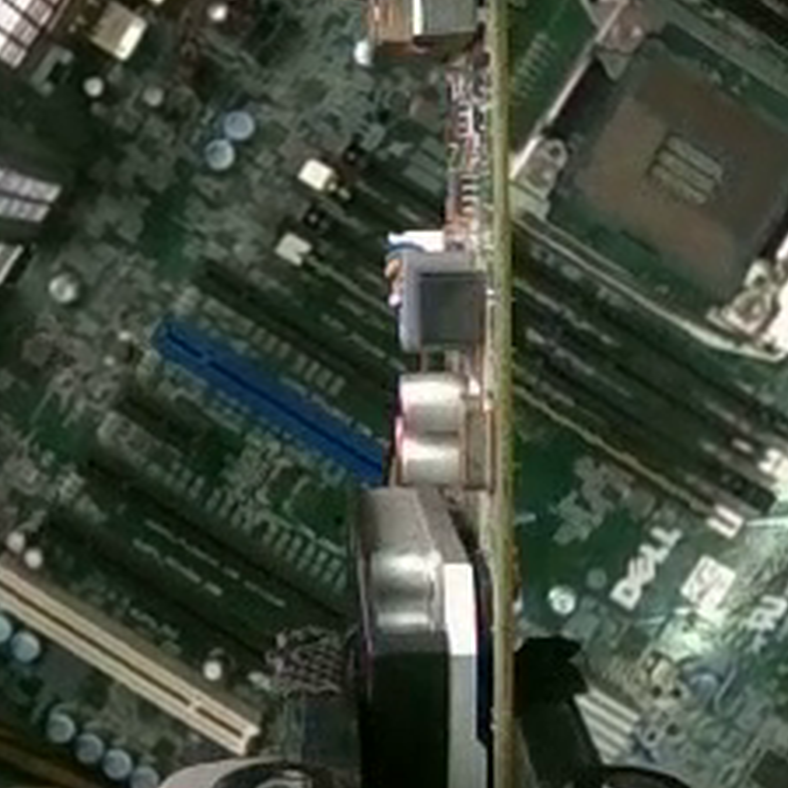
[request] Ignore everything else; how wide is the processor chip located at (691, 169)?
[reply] approx. 55 millimeters
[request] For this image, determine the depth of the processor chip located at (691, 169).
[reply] approx. 385 millimeters
